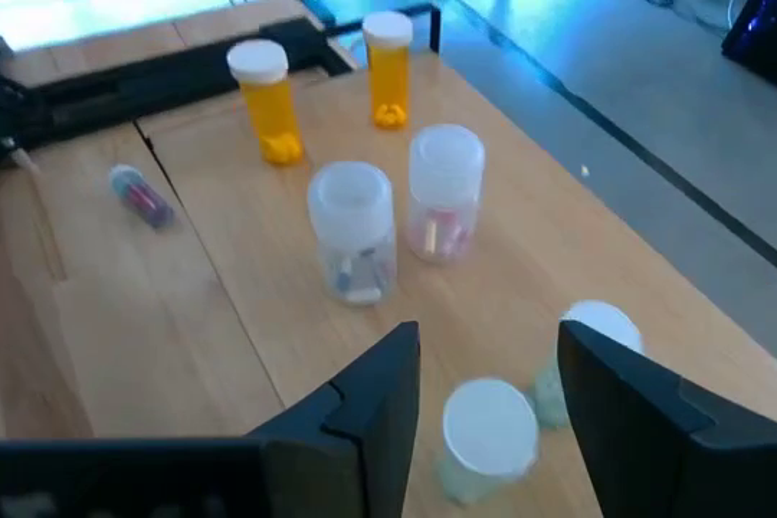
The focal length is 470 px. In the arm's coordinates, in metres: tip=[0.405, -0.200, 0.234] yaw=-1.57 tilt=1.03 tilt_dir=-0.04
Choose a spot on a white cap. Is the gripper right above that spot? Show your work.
White cap: pixel (256, 58)
Going straight down, the gripper lands at: (481, 391)
Error right in the image ≈ -0.103 m
Error up in the image ≈ 0.156 m
Image right, in the arm's axes = (cos(yaw), sin(yaw)) = (cos(-1.57), sin(-1.57)) = (0.001, -1.000)
Image up, in the arm's axes = (-sin(yaw), cos(yaw)) = (1.000, 0.001)
Move = error right * image right + error up * image up = -0.103 * (0.001, -1.000) + 0.156 * (1.000, 0.001) = (0.156, 0.103) m
New position = tip + move = (0.405, -0.200) + (0.156, 0.103) = (0.561, -0.097) m
Length of the move = sqrt(0.156^2 + 0.103^2) = 0.187 m
Lined up (within 0.02 m)? 0.187 >= 0.02, so no
